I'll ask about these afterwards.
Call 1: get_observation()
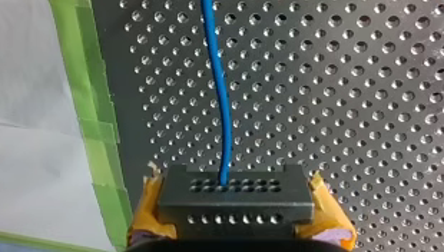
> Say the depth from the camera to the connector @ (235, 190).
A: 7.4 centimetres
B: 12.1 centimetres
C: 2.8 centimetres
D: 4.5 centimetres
B
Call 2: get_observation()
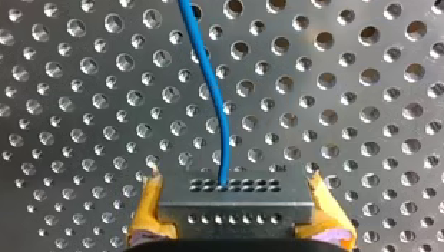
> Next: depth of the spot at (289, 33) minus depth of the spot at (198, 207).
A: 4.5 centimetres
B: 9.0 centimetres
B
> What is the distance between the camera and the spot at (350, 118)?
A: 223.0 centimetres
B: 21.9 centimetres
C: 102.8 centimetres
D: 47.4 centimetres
B
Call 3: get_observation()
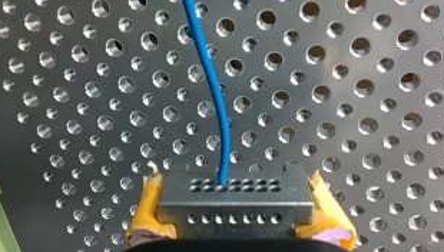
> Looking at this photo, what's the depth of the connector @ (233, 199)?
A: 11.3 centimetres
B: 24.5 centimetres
A
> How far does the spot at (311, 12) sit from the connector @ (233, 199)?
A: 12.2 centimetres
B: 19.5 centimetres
A
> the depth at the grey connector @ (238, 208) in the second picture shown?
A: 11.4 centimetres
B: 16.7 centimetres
A
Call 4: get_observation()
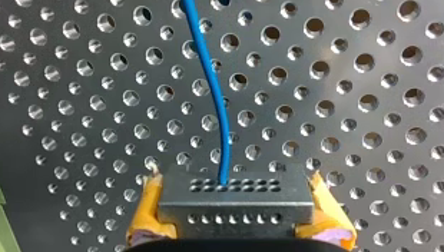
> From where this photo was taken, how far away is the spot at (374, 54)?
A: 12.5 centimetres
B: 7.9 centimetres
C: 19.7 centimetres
C
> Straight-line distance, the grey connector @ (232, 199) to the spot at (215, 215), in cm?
0.6 centimetres.
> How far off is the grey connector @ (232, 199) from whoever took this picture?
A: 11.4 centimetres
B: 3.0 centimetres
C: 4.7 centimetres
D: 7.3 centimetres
A
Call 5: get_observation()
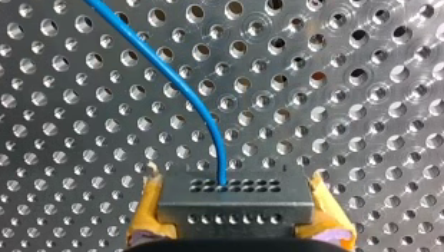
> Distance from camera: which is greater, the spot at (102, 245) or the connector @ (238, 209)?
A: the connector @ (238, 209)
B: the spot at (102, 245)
B
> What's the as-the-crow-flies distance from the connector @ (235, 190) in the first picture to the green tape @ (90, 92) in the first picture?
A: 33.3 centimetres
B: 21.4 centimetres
A
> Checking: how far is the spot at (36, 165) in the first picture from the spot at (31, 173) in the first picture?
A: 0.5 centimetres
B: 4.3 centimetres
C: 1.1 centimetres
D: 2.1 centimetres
D
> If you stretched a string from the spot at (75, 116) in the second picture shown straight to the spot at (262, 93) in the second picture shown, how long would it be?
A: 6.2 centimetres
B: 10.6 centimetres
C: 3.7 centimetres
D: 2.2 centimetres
B
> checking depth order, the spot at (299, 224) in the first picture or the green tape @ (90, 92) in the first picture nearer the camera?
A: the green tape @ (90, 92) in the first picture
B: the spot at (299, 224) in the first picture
B
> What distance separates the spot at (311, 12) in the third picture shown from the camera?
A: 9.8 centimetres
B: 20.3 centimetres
B
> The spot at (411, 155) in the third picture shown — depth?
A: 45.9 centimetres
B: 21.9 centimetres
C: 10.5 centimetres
B
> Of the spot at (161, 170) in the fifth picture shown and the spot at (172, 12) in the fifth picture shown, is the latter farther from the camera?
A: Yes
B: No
B
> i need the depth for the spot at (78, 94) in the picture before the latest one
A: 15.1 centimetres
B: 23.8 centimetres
B
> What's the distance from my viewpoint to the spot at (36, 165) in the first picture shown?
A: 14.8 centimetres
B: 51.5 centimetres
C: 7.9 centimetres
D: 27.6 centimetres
B
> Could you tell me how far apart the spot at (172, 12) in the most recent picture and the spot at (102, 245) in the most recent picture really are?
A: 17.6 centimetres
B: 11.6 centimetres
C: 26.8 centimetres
A
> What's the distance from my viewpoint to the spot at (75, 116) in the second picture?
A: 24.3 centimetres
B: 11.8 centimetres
A
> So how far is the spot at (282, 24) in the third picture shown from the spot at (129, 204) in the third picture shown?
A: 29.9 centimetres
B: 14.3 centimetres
B
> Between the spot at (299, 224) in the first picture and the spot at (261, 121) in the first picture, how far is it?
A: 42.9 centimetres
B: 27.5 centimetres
B
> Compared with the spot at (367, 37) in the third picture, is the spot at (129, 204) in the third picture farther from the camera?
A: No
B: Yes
B
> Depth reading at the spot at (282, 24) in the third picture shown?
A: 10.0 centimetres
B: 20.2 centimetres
B
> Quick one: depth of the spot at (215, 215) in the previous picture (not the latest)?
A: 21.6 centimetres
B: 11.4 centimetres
B
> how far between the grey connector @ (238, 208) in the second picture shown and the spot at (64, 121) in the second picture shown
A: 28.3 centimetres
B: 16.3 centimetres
B
